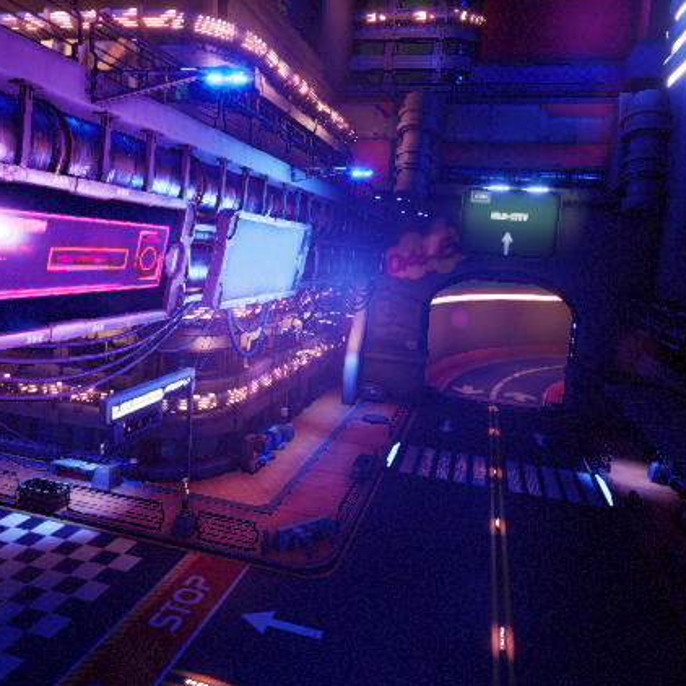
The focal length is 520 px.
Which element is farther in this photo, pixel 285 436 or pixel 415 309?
pixel 415 309

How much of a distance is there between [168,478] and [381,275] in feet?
78.3

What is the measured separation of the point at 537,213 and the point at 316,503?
92.0 feet

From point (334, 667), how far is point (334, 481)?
40.9ft

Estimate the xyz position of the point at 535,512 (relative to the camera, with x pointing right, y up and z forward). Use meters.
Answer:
(10.06, -8.70, 27.62)

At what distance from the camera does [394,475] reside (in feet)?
102

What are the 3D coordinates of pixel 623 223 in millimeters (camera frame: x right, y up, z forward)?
(21802, 9372, 39076)

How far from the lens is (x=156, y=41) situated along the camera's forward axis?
24312 mm

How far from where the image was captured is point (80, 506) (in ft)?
80.4

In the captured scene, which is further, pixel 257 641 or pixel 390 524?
pixel 390 524

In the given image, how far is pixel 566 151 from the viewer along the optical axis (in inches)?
1618

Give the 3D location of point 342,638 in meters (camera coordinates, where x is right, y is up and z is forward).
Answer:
(0.01, -9.72, 18.26)

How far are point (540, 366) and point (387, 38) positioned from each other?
139ft

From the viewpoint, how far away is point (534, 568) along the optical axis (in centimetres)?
2280

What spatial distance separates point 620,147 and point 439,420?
24865 mm

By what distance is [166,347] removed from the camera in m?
26.6

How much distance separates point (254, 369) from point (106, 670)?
1702cm

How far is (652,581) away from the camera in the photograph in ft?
73.4

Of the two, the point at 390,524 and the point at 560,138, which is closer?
the point at 390,524

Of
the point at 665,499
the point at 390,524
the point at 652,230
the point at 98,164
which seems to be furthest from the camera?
the point at 652,230

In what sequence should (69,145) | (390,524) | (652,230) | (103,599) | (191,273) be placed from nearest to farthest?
(69,145) → (191,273) → (103,599) → (390,524) → (652,230)

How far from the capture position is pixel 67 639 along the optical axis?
1753 centimetres

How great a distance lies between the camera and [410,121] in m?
38.9
